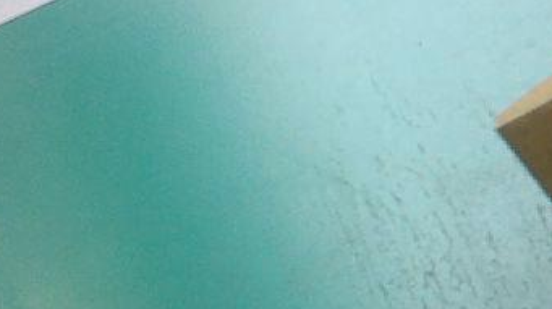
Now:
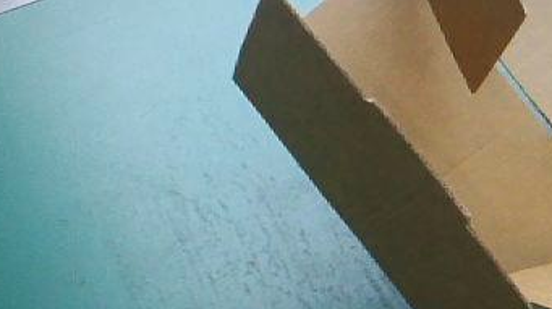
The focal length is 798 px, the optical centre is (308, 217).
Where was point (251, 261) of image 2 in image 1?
[429, 271]
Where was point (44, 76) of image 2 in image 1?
[200, 33]
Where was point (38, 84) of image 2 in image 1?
[193, 44]
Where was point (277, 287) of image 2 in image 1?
[460, 305]
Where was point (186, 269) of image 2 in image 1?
[356, 277]
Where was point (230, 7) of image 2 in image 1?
out of view
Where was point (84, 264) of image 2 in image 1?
[247, 265]
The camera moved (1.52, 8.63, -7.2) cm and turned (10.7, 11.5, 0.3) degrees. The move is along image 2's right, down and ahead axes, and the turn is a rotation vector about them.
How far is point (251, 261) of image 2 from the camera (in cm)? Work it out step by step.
Match in image 1: (429, 271)
Lens distortion: small
Corrected for the turn = (429, 271) rotated by (-10.7, -11.5, -0.3) degrees = (269, 423)
Parallax in y = 423 − 261 = 162 px
Pixels from centre = 423 − 217 = 206 px
Depth = (focal length × move down − pixels from centre × move ahead) ÷ parallax = (798 × 8.63 − 206 × (-7.2)) ÷ 162 = (6886.74 − (-1483.2)) ÷ 162 = 8369.94 ÷ 162 = 51.7 cm
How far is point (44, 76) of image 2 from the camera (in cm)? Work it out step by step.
Match in image 1: (200, 33)
Lens distortion: small
Corrected for the turn = (200, 33) rotated by (-10.7, -11.5, -0.3) degrees = (34, 182)
Parallax in y = 182 − 76 = 106 px
Pixels from centre = 182 − 217 = -35 px
Depth = (focal length × move down − pixels from centre × move ahead) ÷ parallax = (798 × 8.63 − (-35) × (-7.2)) ÷ 106 = (6886.74 − 252) ÷ 106 = 6634.74 ÷ 106 = 62.6 cm
